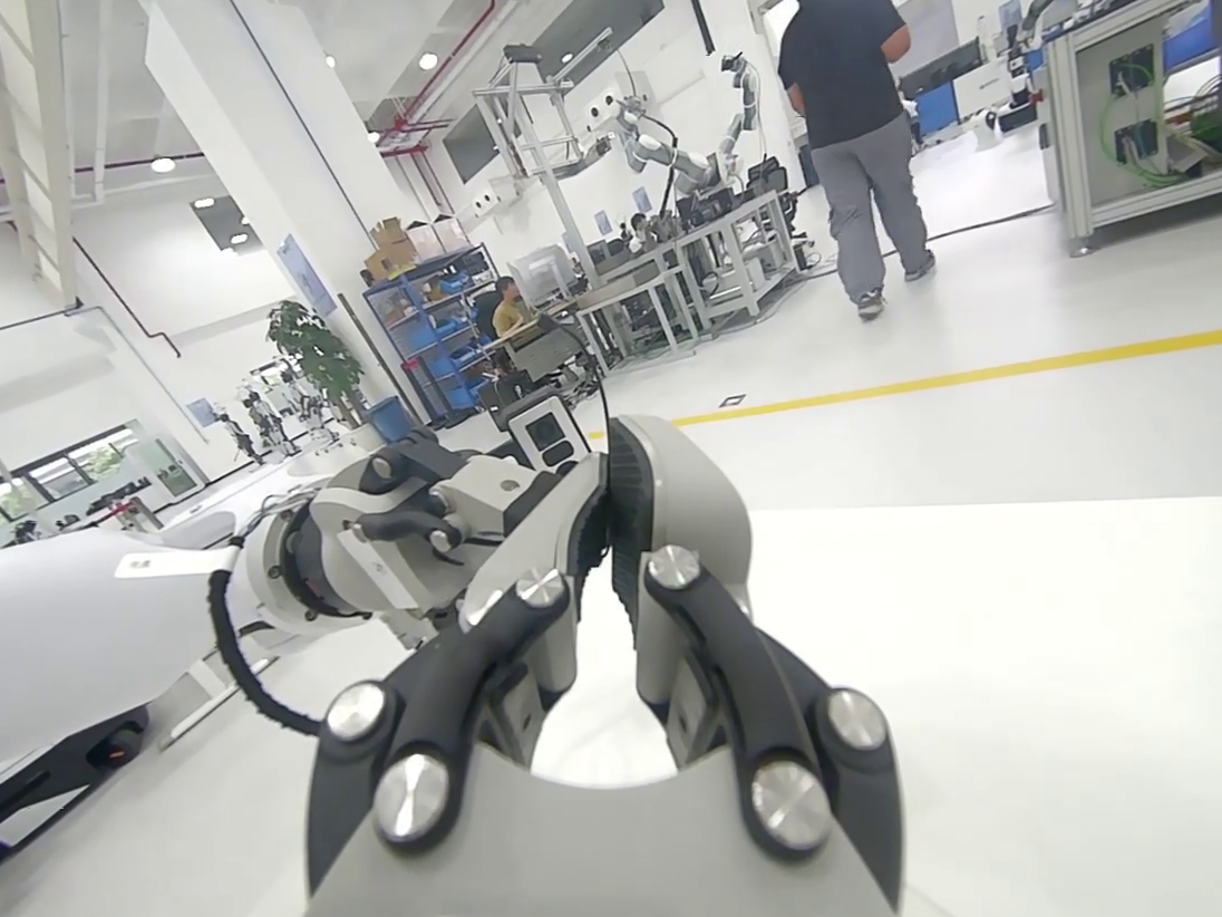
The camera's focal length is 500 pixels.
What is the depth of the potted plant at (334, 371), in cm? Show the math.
Physical span ≈ 127.3 cm
Edge pixels: (276, 307), (366, 407)
Span in the image = sqrt((366 - 276)^2 + (407 - 307)^2) = 135 px
Depth = focal length * physical span / span in the image = 500 * 127.3 / 135 = 471.5 cm
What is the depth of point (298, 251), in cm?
448.2
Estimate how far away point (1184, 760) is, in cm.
21.3
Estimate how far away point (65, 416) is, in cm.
539.7
